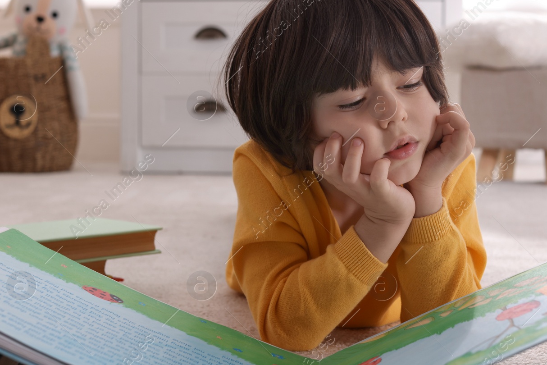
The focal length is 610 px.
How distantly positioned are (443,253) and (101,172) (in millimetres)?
1872

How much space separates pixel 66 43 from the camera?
2.25 m

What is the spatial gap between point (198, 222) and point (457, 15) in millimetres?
1340

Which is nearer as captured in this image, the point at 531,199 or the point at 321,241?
the point at 321,241

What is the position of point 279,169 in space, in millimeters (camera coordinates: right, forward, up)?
(6, 609, 13)

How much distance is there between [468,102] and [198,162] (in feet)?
3.14

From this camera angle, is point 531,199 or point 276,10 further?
point 531,199

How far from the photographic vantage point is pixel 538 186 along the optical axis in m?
1.83

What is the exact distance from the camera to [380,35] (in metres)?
0.53

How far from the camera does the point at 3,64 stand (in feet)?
7.14

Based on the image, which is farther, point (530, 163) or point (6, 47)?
point (530, 163)

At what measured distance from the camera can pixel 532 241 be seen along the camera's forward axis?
104 centimetres

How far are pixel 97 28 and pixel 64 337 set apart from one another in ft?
8.60

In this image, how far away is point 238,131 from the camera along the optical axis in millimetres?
2105

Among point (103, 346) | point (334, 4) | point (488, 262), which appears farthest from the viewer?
point (488, 262)

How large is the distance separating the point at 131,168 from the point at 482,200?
4.07 feet

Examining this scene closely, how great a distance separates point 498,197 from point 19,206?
1.17 meters

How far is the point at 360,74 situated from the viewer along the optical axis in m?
0.51

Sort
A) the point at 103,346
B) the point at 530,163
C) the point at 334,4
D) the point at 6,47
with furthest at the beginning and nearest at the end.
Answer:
1. the point at 530,163
2. the point at 6,47
3. the point at 334,4
4. the point at 103,346

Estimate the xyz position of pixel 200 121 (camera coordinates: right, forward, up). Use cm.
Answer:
(-26, 220, 22)

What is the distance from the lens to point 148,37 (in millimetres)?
2186

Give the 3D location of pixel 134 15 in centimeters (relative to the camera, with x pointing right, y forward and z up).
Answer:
(-49, 218, 58)

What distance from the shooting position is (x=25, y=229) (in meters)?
0.76
